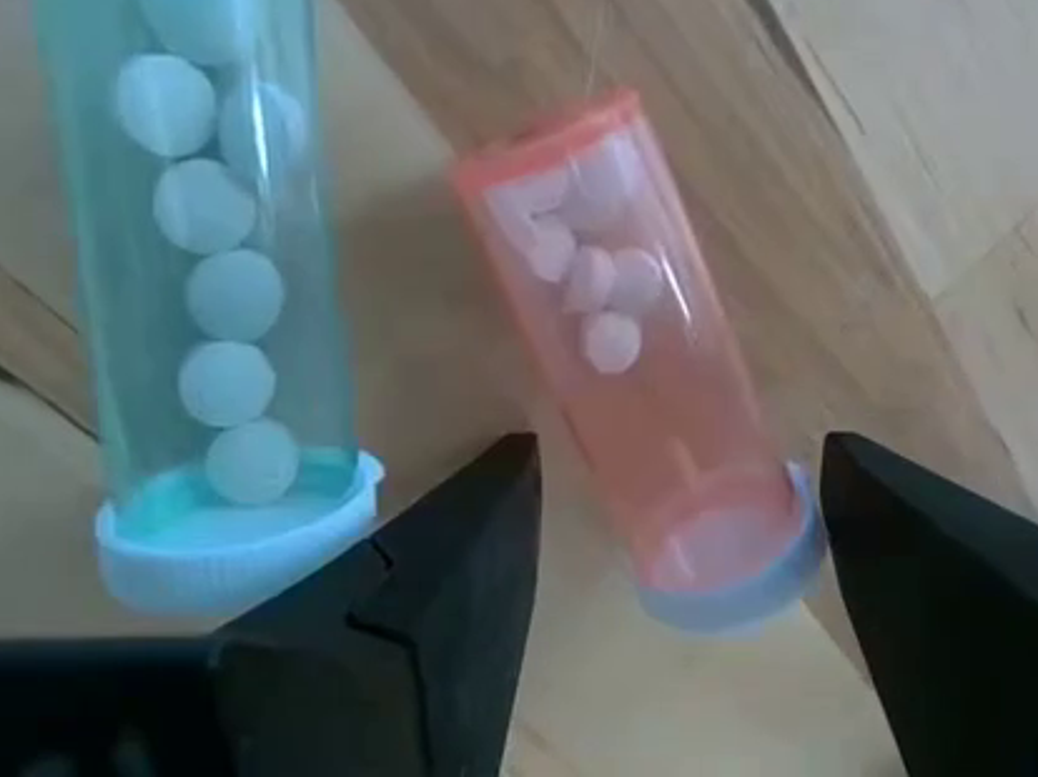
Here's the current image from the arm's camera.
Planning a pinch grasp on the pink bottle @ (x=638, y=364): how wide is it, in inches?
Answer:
0.9 inches
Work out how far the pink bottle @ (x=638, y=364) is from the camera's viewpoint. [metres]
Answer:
0.098 metres
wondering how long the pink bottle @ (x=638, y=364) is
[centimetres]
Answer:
6.4 centimetres
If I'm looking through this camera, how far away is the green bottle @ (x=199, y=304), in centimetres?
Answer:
8.6 centimetres
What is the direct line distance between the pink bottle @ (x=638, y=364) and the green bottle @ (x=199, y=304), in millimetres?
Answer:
49 millimetres
